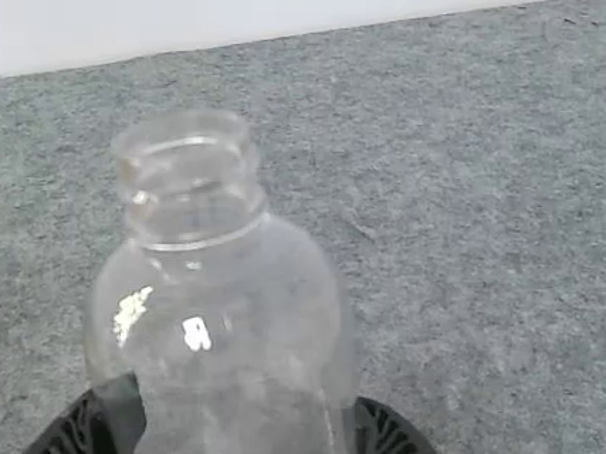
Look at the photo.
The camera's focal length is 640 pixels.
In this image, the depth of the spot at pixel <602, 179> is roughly 40 cm.
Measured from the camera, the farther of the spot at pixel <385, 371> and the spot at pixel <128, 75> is the spot at pixel <128, 75>.
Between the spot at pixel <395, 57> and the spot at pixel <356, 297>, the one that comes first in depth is the spot at pixel <356, 297>.
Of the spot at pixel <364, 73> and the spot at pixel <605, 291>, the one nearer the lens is the spot at pixel <605, 291>.
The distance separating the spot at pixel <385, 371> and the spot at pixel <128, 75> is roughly 30 cm.
